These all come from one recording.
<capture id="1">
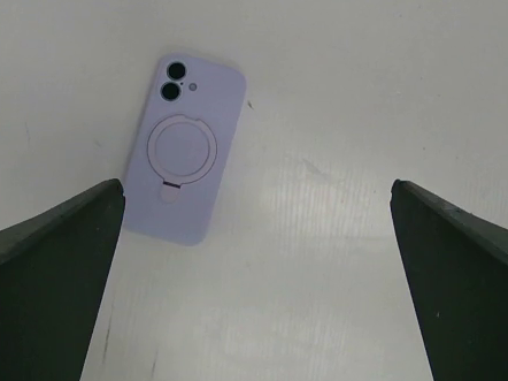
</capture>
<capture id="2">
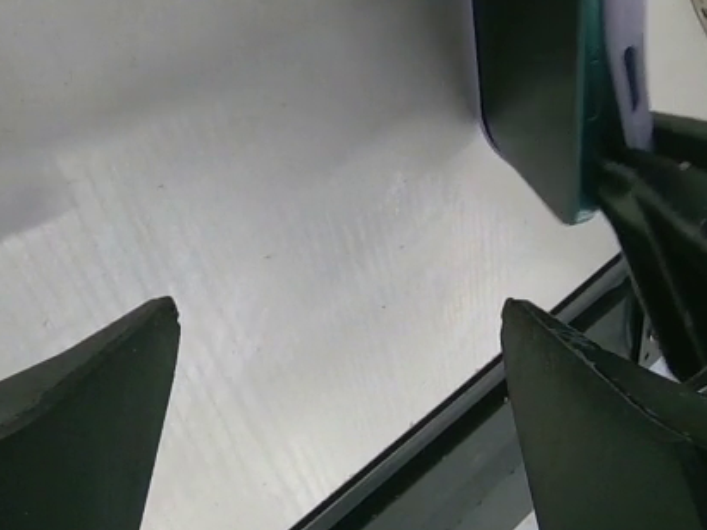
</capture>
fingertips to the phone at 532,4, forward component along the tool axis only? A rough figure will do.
~0.08 meters
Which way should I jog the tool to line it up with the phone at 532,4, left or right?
right
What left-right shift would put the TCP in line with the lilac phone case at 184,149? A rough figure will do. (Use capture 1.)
0.06 meters left
